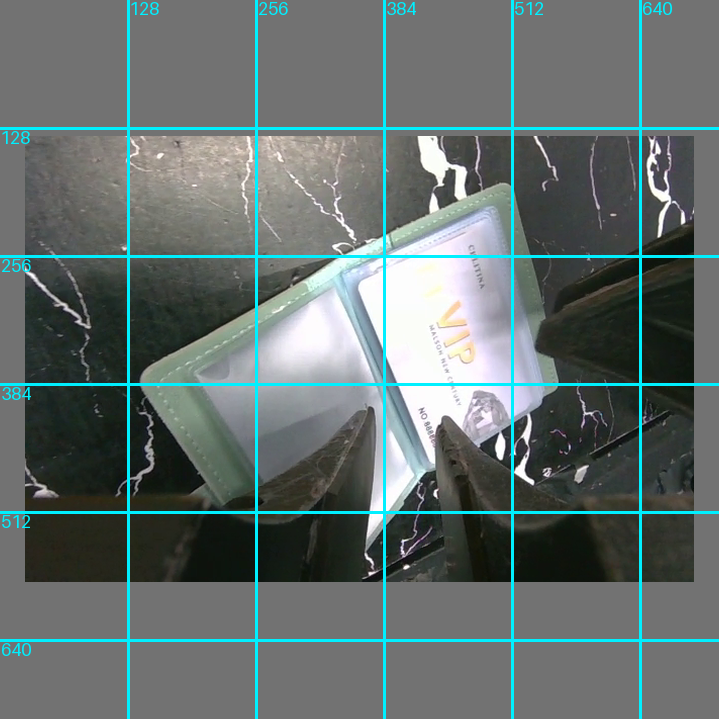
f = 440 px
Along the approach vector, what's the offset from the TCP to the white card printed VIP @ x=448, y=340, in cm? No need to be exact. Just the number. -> 4
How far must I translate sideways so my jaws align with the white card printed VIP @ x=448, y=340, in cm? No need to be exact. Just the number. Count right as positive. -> 2
